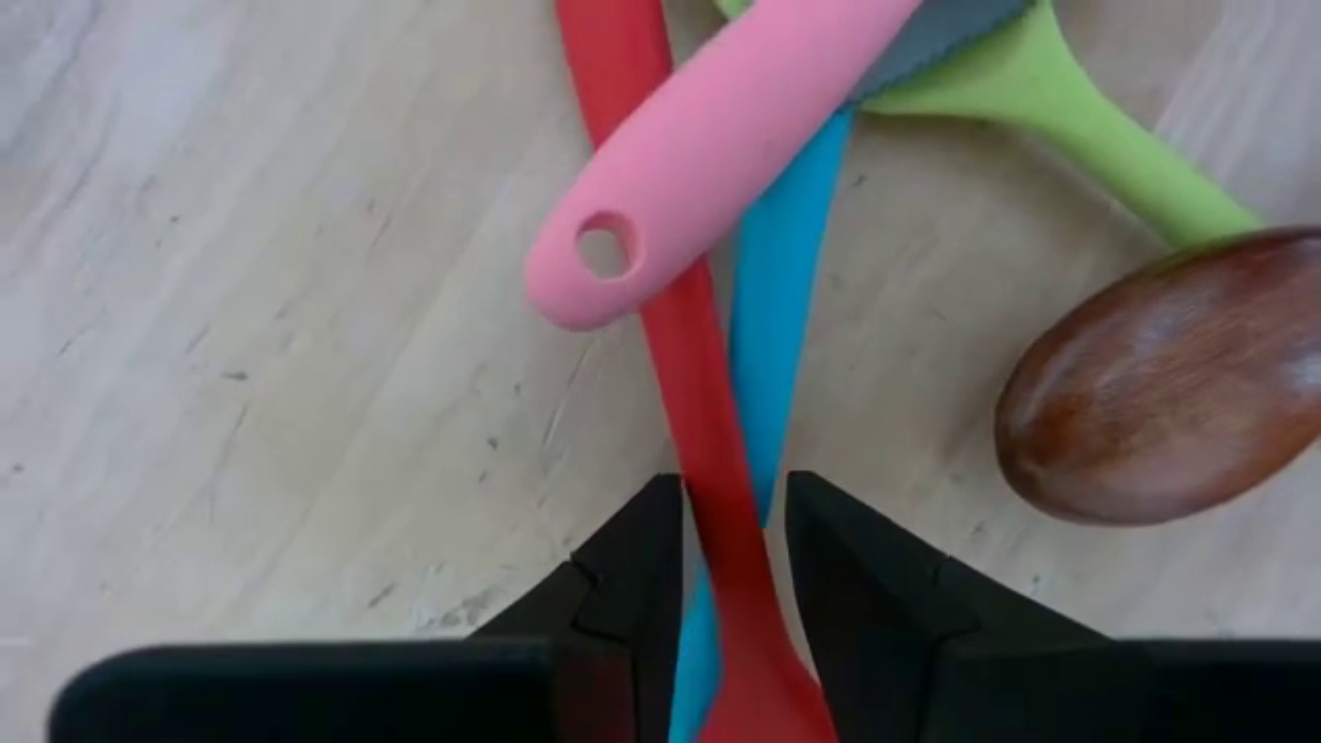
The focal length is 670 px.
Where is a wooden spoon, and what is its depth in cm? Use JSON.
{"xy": [1158, 409], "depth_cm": 10.2}
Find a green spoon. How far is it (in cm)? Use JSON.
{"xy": [1016, 81], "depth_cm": 10.6}
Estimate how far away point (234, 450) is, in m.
0.11
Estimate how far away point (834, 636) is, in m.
0.08
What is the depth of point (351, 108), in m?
0.11
